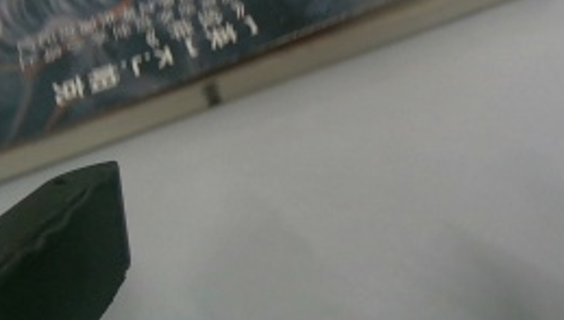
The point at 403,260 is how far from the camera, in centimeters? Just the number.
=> 10.9
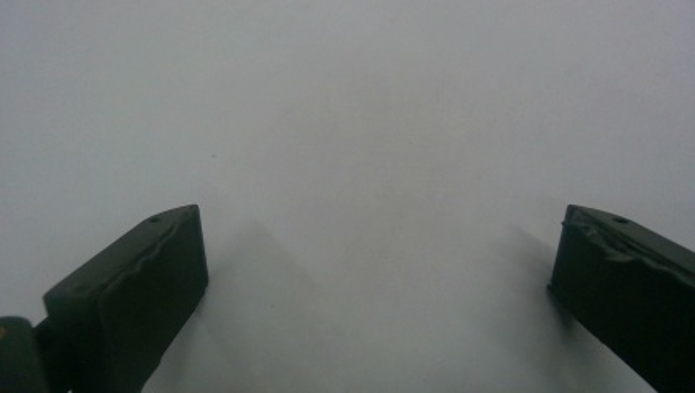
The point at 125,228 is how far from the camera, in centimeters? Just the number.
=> 10.2
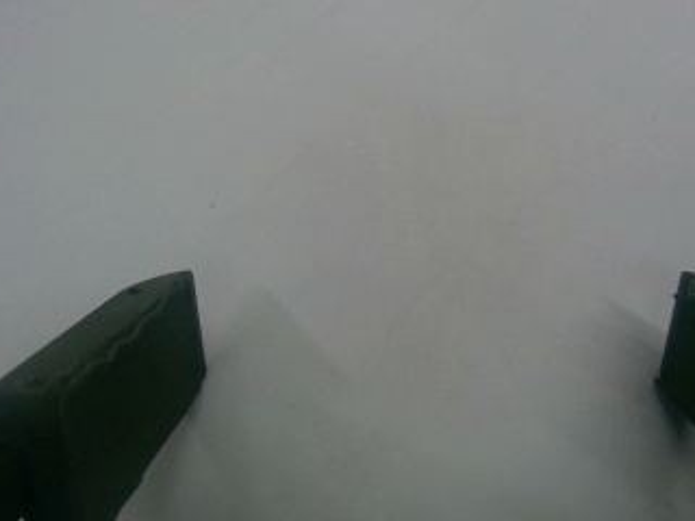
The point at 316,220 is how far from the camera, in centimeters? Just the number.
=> 11.6
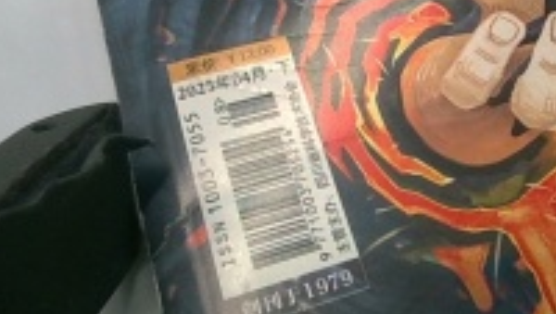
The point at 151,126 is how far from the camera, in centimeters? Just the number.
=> 9.0
